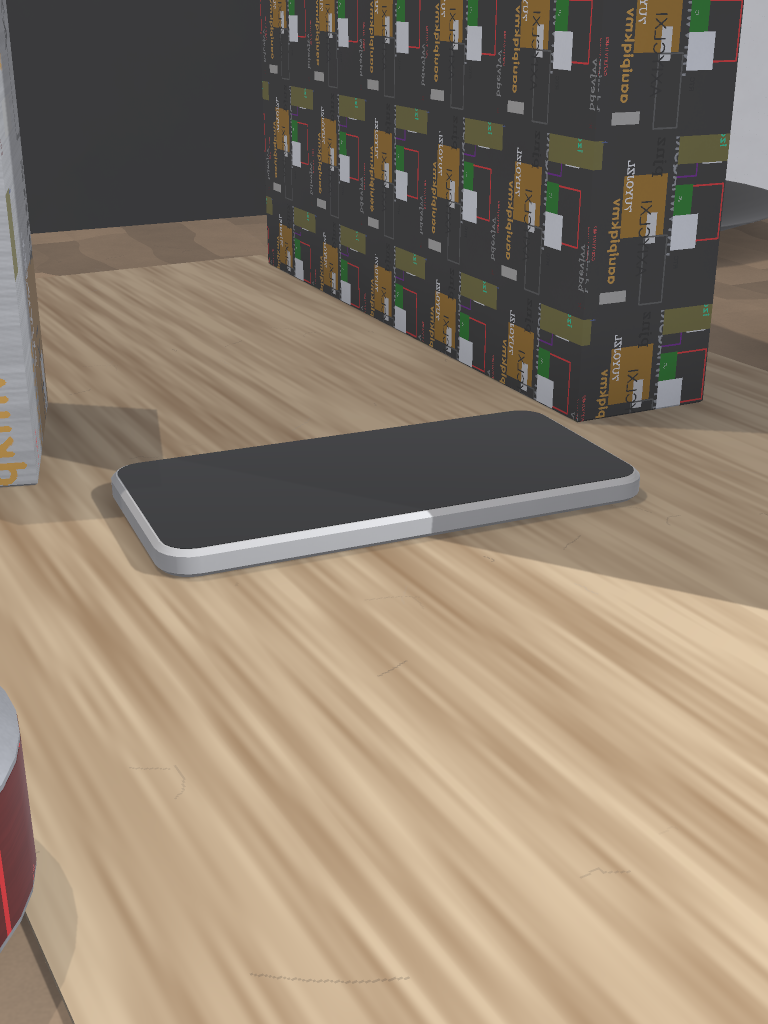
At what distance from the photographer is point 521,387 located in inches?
19.17

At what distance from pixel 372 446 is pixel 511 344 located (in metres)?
0.105

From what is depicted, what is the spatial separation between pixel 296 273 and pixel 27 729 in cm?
44.5

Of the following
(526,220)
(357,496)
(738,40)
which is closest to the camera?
(357,496)

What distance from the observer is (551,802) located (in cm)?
24.5

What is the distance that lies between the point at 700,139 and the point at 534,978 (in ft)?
1.057

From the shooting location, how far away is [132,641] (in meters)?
0.305

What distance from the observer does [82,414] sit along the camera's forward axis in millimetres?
465

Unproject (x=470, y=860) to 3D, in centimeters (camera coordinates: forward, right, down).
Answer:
(22.9, 1.6, 6.3)

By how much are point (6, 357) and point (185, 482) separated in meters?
0.066

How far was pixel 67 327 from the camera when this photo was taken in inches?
22.91

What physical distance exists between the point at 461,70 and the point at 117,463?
20.7 centimetres

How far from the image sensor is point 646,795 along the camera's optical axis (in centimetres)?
24.7

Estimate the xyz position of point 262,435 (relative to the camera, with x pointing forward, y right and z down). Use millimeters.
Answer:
(444, -43, -27)

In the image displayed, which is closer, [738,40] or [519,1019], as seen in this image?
[519,1019]

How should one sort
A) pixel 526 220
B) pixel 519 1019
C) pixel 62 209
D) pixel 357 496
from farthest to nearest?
pixel 62 209 > pixel 526 220 > pixel 357 496 > pixel 519 1019

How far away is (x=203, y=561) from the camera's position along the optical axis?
335mm

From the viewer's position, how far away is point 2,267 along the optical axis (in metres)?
0.372

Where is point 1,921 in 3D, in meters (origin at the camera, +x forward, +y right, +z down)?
(0.201, -0.061, 0.065)

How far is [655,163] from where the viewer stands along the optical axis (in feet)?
1.417

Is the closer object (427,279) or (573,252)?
(573,252)

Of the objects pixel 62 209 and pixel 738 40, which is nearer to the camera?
pixel 738 40

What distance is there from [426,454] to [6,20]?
20.2 centimetres
